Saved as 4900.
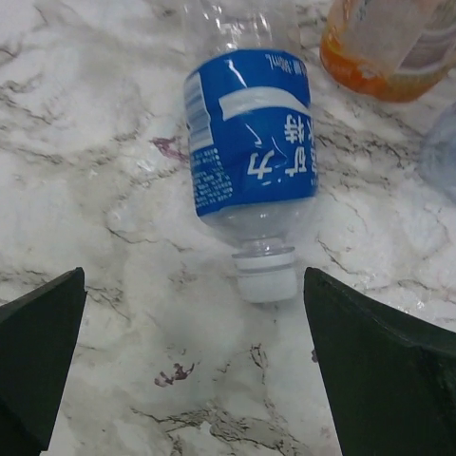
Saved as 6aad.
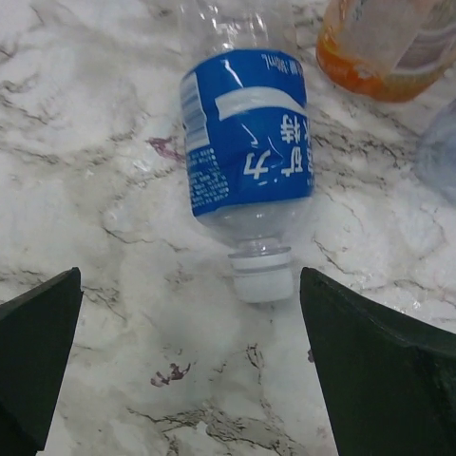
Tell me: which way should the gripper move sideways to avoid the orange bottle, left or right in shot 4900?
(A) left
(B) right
A
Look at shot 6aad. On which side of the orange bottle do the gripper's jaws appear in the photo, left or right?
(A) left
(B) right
A
